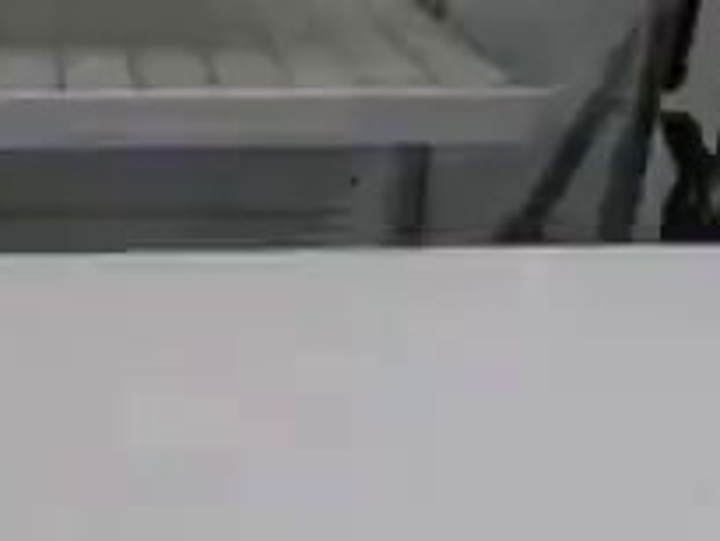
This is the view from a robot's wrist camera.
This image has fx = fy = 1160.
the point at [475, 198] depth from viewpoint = 121.8 cm
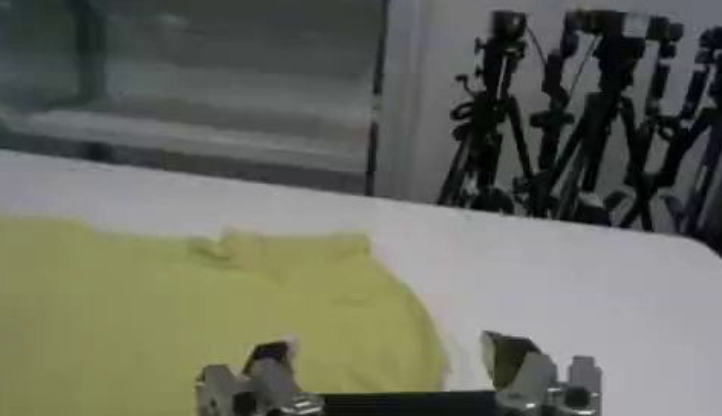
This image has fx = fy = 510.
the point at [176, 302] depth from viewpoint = 40.9 cm
